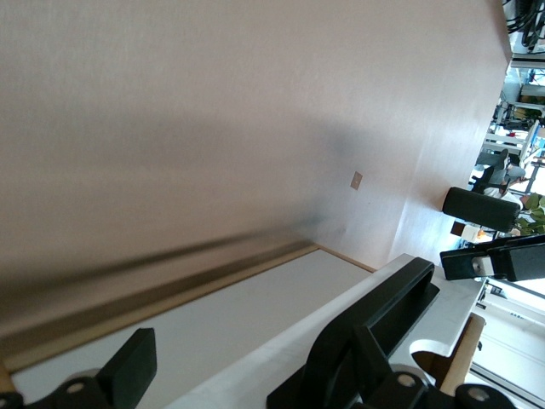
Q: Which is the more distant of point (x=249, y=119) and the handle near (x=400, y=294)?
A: point (x=249, y=119)
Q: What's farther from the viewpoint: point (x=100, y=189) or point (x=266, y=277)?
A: Point (x=266, y=277) is deeper.
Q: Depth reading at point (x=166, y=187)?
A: 237 millimeters.
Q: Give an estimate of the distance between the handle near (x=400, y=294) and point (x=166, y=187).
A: About 175 millimeters.
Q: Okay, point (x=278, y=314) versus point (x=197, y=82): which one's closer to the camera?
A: Going with point (x=197, y=82).
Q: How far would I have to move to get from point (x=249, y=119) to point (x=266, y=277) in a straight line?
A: About 160 millimeters, straight-line.
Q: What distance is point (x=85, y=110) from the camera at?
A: Close to 180 millimeters.
